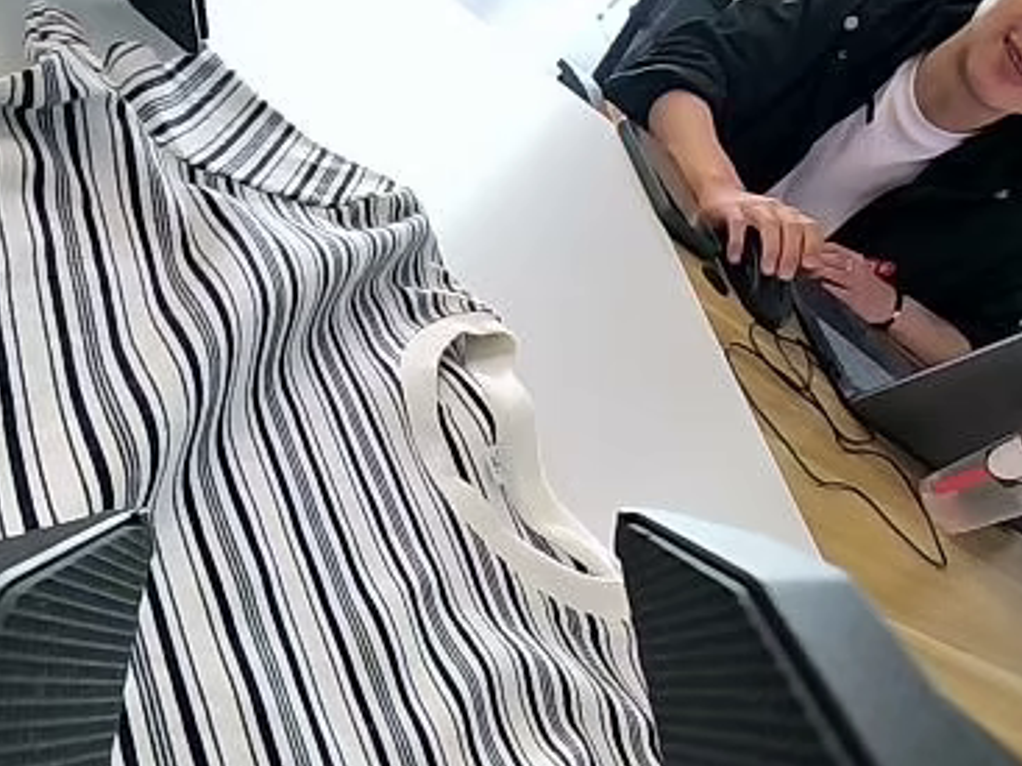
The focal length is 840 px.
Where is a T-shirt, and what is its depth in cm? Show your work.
Position in the image: (875, 151)
Opposite edges: (839, 120), (896, 184)
Size in pixels = √((896 − 839)² + (184 − 120)²) = 86 px
Actual size ≈ 9.1 cm
Depth = focal length × actual size ÷ size in pixels = 840 × 9.1 ÷ 86 = 88.9 cm
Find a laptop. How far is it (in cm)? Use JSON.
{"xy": [942, 410], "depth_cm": 72.3}
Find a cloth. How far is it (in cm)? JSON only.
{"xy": [775, 57], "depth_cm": 89.8}
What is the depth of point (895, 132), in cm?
87.3
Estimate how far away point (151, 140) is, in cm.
31.6
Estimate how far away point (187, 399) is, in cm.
25.4
